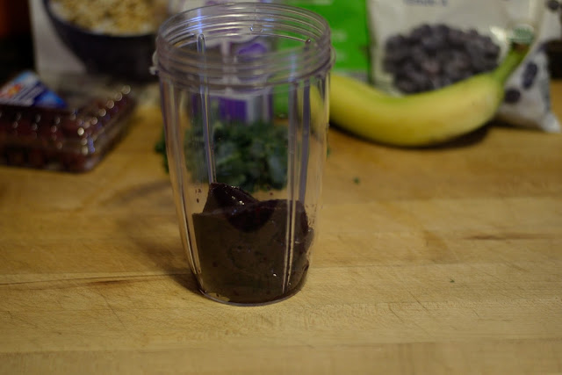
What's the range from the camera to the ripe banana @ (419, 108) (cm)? Approximately 71.7 cm
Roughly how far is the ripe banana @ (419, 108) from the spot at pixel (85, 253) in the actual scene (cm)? Approximately 27.5 cm
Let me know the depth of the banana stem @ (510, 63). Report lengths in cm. Approximately 72.9 cm
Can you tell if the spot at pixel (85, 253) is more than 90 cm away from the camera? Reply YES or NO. NO
